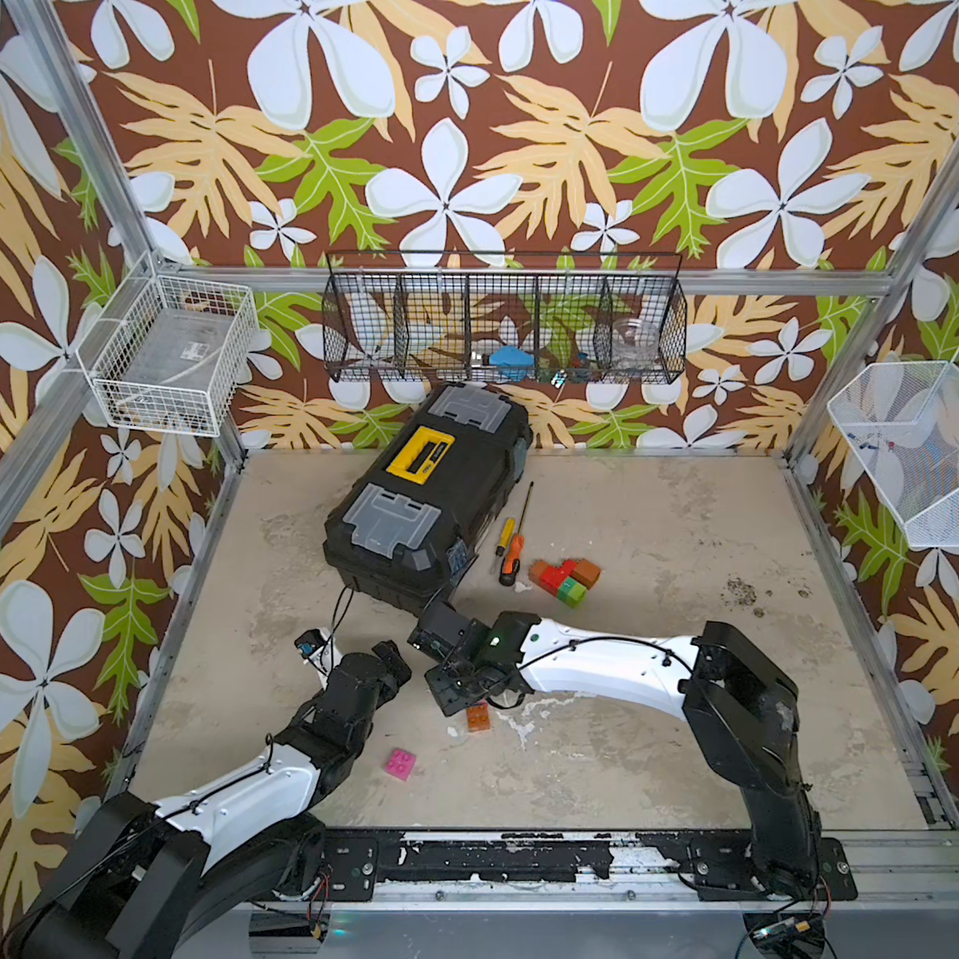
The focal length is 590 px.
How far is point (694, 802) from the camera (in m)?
0.81
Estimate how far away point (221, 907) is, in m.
0.54
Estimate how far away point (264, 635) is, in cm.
96.8
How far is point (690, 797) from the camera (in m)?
0.82
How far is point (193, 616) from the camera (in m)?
1.00
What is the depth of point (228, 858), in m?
0.51
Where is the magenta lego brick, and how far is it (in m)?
(399, 763), 0.825 m
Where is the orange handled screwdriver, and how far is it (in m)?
(514, 551), 1.056 m
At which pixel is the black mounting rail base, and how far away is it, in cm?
(712, 869), 75.3 cm
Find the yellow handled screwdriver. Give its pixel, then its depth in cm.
(508, 529), 109.2 cm
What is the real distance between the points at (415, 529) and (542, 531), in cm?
30.7
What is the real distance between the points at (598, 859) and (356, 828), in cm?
32.7
